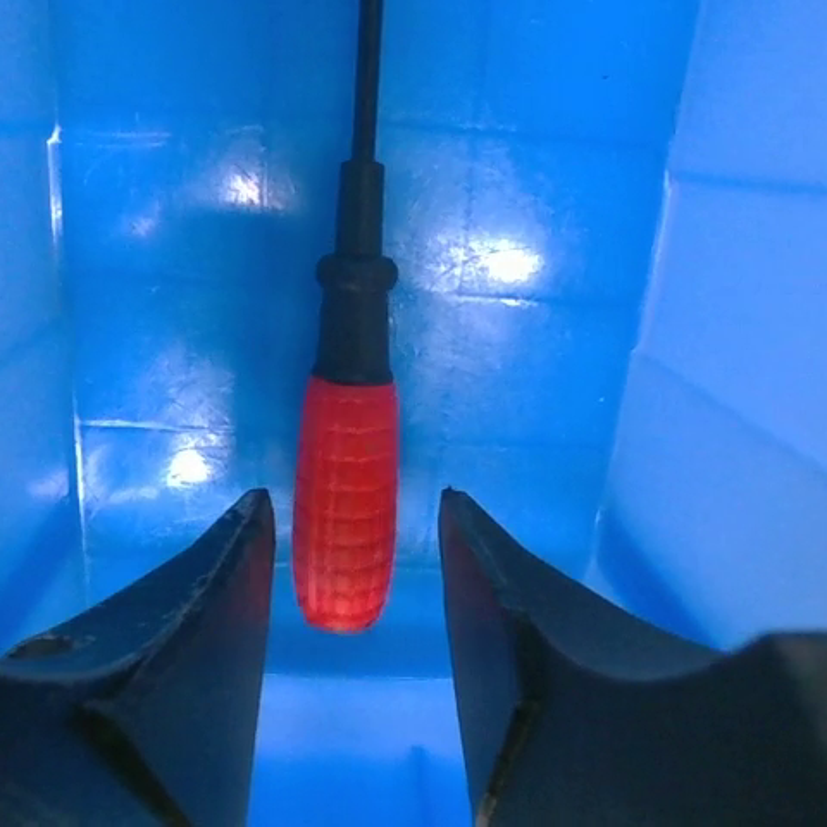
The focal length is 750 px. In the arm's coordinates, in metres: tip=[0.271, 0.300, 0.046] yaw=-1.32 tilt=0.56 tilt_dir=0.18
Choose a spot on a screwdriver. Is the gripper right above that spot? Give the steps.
Screwdriver: pixel (345, 517)
Where the gripper would land: (358, 494)
Error right in the image ≈ -0.003 m
Error up in the image ≈ -0.005 m
Image right, in the arm's axes = (cos(yaw), sin(yaw)) = (cos(-1.32), sin(-1.32)) = (0.248, -0.969)
Image up, in the arm's axes = (-sin(yaw), cos(yaw)) = (0.969, 0.248)
Move = error right · image right + error up · image up = -0.003 · (0.248, -0.969) + (-0.005) · (0.969, 0.248) = (-0.006, 0.002) m
New position = tip + move = (0.271, 0.300) + (-0.006, 0.002) = (0.265, 0.302) m
Distance to move = √((-0.006)² + 0.002²) = 0.006 m
Lined up (within 0.02 m)? 0.006 < 0.02, so yes
